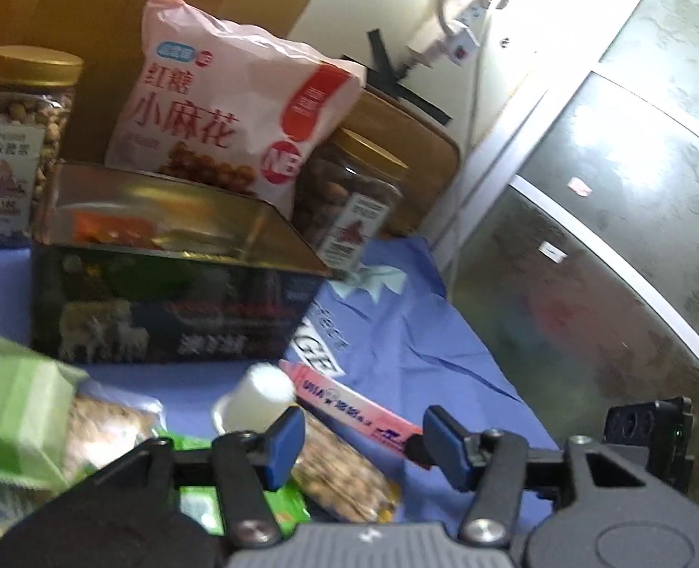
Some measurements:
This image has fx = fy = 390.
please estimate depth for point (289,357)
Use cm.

31.2 centimeters.

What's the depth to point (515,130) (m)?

0.582 meters.

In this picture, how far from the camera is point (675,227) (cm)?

41.1 centimeters.

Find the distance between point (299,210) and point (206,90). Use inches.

7.4 inches.

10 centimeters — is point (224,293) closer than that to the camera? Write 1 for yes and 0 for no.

0

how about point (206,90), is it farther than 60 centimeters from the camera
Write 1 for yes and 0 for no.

0

